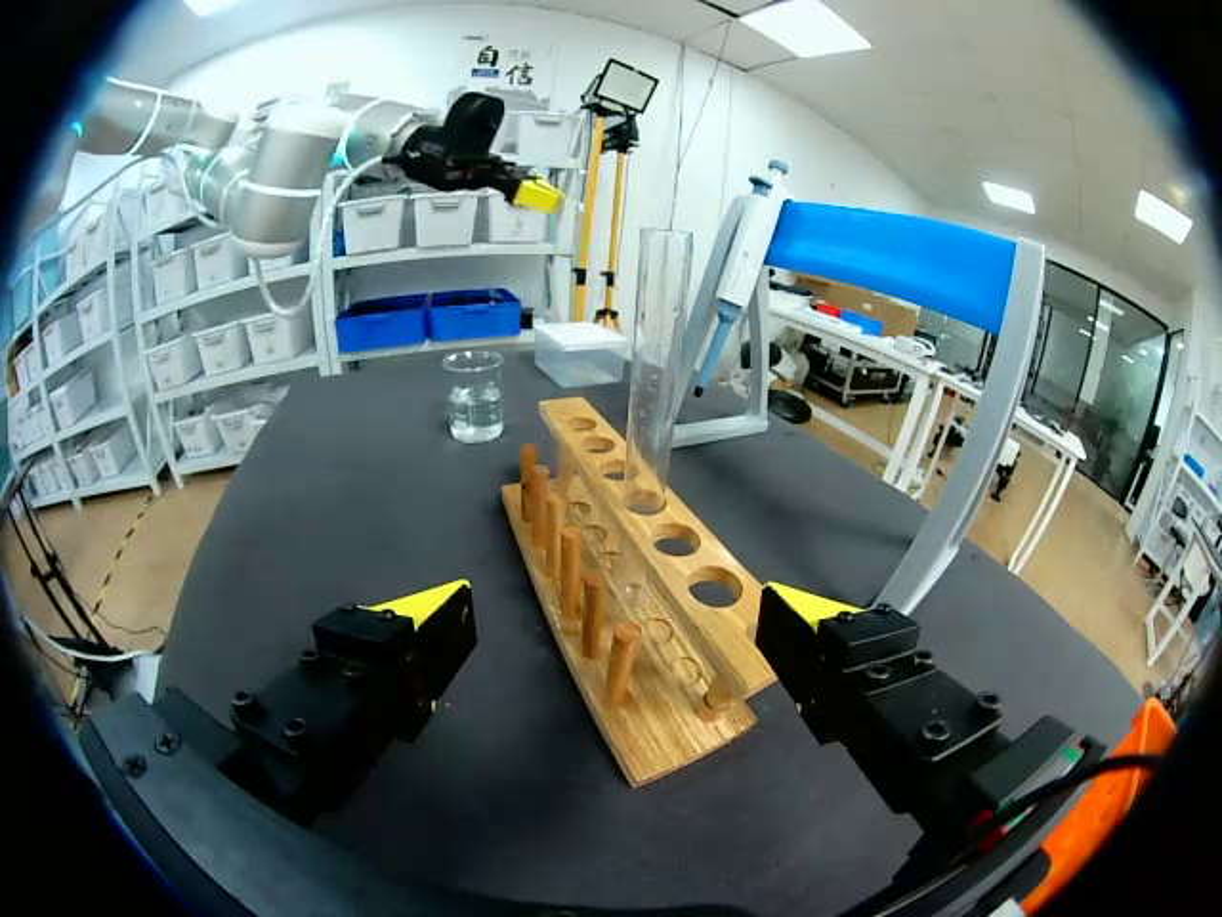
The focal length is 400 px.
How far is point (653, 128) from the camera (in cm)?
200.6
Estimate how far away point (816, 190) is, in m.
2.74
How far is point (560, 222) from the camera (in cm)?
194.8
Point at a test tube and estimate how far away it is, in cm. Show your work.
Pixel: (655, 390)
Endpoints: (633, 370), (680, 373)
Span in the image = √((680 - 633)² + (373 - 370)²) = 47 px
Actual span ≈ 1.9 cm
Distance from the camera = focal length · actual span / span in the image = 400 · 1.9 / 47 = 16.2 cm
